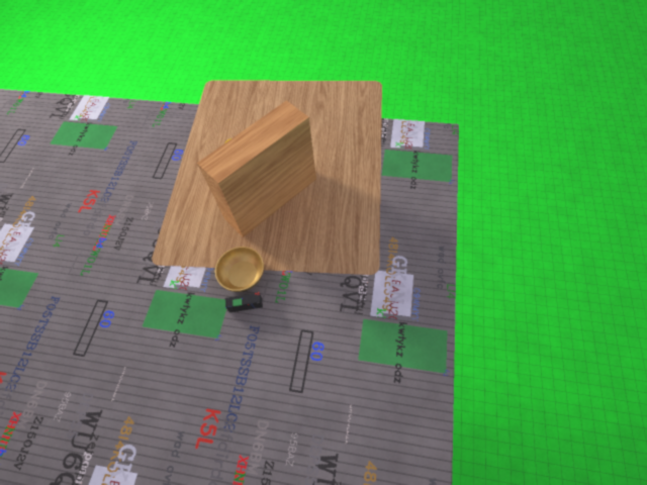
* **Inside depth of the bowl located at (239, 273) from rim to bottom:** 1 in
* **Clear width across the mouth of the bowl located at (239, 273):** 3 in
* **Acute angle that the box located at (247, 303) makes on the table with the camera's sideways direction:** 8°
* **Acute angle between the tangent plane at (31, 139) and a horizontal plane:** 0°
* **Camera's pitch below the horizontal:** 61°
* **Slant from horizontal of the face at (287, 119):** 0°
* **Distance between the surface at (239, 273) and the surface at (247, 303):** 3 in
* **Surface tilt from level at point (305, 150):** 90°
